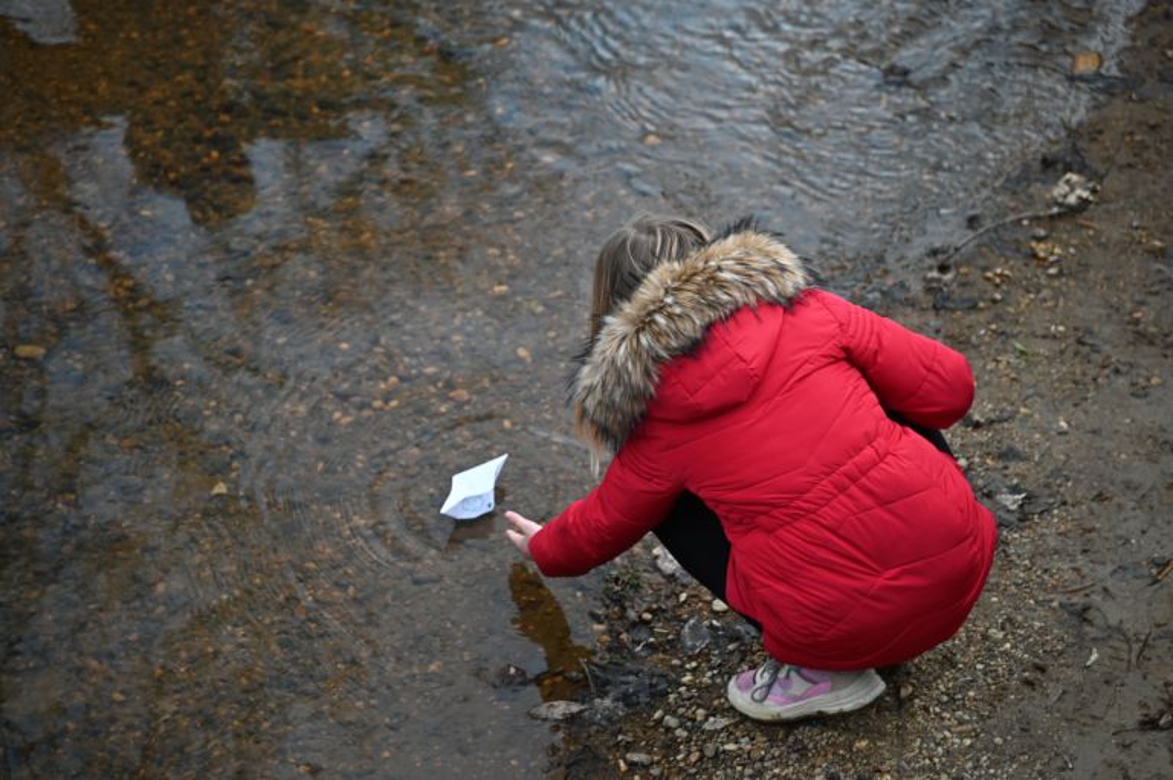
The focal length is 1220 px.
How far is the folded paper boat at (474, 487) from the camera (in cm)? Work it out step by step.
Opposite edges: (441, 513), (508, 455)
Actual size ≈ 27.0 cm
Size in pixels = sqrt((508 - 441)^2 + (513 - 455)^2) = 89 px
Depth = focal length * actual size / size in pixels = 1220 * 27.0 / 89 = 370.1 cm
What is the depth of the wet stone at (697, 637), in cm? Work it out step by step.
Opposite edges: (696, 617), (696, 653)
Actual size ≈ 10.1 cm
Size in pixels = 653 - 617 = 36 px
Depth = focal length * actual size / size in pixels = 1220 * 10.1 / 36 = 342.3 cm
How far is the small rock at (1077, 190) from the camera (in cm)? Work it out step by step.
Opposite edges: (1050, 190), (1099, 190)
Actual size ≈ 18.7 cm
Size in pixels = 1099 - 1050 = 49 px
Depth = focal length * actual size / size in pixels = 1220 * 18.7 / 49 = 465.6 cm
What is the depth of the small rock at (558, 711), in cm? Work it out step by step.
Opposite edges: (529, 713), (587, 708)
Actual size ≈ 15.3 cm
Size in pixels = sqrt((587 - 529)^2 + (713 - 708)^2) = 58 px
Depth = focal length * actual size / size in pixels = 1220 * 15.3 / 58 = 321.8 cm
